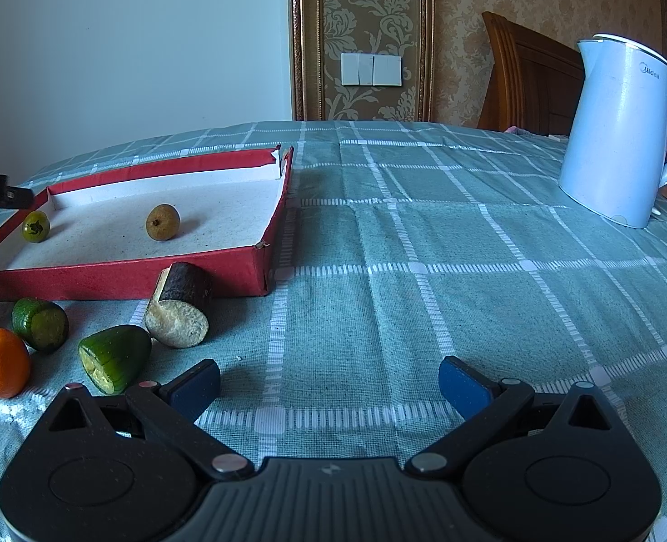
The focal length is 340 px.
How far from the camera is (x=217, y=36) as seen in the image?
0.685 m

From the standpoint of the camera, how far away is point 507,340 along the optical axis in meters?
0.169

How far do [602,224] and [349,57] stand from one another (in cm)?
72.0

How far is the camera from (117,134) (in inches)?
28.92

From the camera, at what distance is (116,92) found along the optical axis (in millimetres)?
671

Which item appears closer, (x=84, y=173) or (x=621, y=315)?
(x=621, y=315)

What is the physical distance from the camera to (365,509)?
0.044 meters

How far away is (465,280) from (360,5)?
828mm

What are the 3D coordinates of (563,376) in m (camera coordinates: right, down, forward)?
(0.123, 0.055, 0.145)

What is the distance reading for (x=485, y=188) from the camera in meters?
0.347

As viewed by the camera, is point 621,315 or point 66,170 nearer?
point 621,315

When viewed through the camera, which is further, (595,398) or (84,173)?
(84,173)

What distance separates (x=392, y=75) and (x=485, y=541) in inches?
38.28

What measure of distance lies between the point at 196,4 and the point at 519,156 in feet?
2.708

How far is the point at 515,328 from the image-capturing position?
17.6 centimetres

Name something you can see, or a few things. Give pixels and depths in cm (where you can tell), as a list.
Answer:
- orange [0, 363]
- small brown longan [162, 223]: 24.1 cm
- teal checked tablecloth [425, 270]: 22.3 cm
- pale blue kettle [624, 133]
- shallow red box [120, 274]: 17.8 cm

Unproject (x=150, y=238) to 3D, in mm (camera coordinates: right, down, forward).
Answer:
(-155, -29, 258)

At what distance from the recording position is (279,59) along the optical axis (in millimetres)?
774
